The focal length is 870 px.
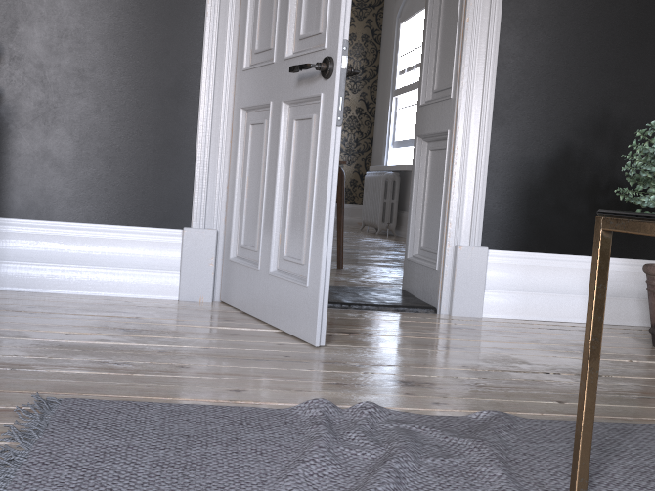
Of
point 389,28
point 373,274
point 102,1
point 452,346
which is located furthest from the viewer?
point 389,28

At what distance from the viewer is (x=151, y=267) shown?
3943 millimetres

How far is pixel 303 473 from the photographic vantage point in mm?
1682

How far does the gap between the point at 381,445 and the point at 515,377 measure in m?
1.06

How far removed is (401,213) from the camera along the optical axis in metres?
11.4

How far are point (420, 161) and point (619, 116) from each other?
1031mm

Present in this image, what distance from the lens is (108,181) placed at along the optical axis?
3.90 meters

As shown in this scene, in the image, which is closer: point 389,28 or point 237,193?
point 237,193

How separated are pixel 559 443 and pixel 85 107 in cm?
264

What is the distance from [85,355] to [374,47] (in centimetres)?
1122

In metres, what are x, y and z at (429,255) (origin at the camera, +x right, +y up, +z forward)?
(0.53, -0.05, 4.59)

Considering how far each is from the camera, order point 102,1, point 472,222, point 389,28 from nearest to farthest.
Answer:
1. point 102,1
2. point 472,222
3. point 389,28

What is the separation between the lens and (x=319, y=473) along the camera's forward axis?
1704 mm

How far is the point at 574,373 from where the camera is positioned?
3022 mm

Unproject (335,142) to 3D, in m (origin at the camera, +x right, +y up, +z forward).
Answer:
(0.03, 0.36, 3.04)

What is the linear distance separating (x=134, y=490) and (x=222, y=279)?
8.19ft

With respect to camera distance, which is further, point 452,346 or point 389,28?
point 389,28

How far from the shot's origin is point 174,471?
5.41 feet

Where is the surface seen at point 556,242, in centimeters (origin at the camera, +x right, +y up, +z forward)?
(112, 2, 431)

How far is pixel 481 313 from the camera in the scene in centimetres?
422

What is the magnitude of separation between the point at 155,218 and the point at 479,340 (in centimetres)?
154

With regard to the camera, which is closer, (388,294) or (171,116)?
(171,116)

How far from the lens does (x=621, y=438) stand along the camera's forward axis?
7.19 feet
